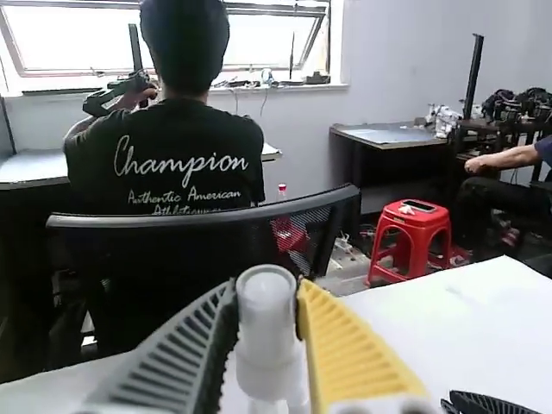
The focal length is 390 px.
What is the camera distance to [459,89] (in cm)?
266.8

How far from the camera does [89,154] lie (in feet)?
2.83

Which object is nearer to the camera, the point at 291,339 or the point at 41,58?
the point at 291,339

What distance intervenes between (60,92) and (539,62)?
10.325ft

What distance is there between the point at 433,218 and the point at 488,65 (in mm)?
1582

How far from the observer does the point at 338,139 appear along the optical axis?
2429 mm

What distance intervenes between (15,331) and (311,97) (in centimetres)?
181.7

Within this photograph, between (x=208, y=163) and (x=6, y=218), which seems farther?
(x=6, y=218)

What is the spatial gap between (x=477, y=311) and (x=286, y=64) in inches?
82.00

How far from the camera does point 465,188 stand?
185.7cm

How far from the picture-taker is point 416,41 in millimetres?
2461

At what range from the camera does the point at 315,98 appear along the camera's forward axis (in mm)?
2308

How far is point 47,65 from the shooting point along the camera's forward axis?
6.259 ft

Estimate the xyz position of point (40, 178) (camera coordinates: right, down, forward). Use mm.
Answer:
(-872, -105, 1443)

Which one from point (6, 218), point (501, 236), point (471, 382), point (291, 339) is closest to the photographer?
point (291, 339)

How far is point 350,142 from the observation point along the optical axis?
245.5 cm

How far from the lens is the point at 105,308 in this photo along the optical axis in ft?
2.10

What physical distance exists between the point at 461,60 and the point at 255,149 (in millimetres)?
2254

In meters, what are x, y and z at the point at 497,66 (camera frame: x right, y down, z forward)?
(1.533, -0.979, 2.714)

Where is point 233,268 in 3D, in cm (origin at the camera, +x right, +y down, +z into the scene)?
(-7.1, 10.0, 63.6)

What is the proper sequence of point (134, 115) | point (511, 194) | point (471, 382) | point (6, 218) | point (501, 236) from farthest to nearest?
point (501, 236), point (511, 194), point (6, 218), point (134, 115), point (471, 382)

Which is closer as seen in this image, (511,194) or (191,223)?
(191,223)

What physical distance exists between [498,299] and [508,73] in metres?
2.69
